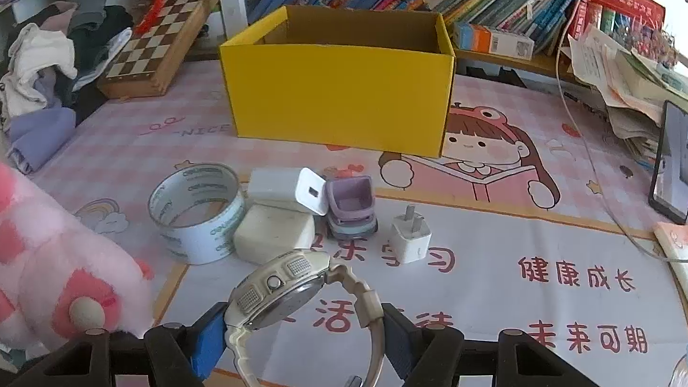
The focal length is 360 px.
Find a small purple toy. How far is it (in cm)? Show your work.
Position in the image: (352, 205)
Opposite edges: (347, 177), (353, 238)
Size in pixels = √((353 − 347)² + (238 − 177)²) = 61 px
Actual size ≈ 4.8 cm
Distance from the camera = focal length × actual size / size in pixels = 360 × 4.8 / 61 = 28.3 cm
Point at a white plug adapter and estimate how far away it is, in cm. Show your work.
Position in the image: (411, 233)
Opposite edges: (399, 215), (420, 260)
Size in pixels = √((420 − 399)² + (260 − 215)²) = 50 px
Actual size ≈ 3.9 cm
Distance from the camera = focal length × actual size / size in pixels = 360 × 3.9 / 50 = 28.1 cm
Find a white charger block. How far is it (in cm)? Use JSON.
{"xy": [288, 190], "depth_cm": 25.1}
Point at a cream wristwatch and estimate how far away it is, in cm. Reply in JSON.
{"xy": [285, 289], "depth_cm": 12.4}
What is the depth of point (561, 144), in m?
0.373
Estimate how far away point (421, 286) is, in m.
0.255
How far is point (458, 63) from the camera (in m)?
0.545
